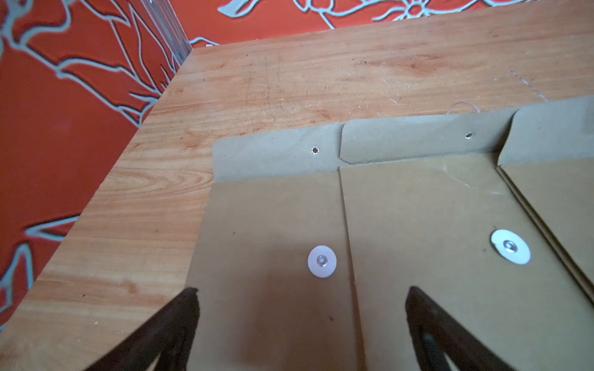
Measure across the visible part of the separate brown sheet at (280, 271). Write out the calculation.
True span ≈ 14.0 cm
Opposite edges: (188, 274), (351, 270)
Span in pixels = √((351 − 188)² + (274 − 270)²) = 163 px
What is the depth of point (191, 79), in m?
0.389
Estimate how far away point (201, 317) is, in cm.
16.3
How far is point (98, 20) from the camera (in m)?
0.310
